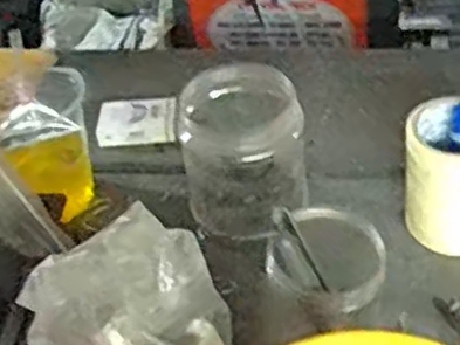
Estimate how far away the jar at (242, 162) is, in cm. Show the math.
Edge pixels: (241, 61), (241, 241)
Actual size ~ 17.7 cm
Size in pixels = 241 - 61 = 180 px
Focal length ~ 840 px
Distance = focal length * actual size / size in pixels = 840 * 17.7 / 180 = 82.6 cm
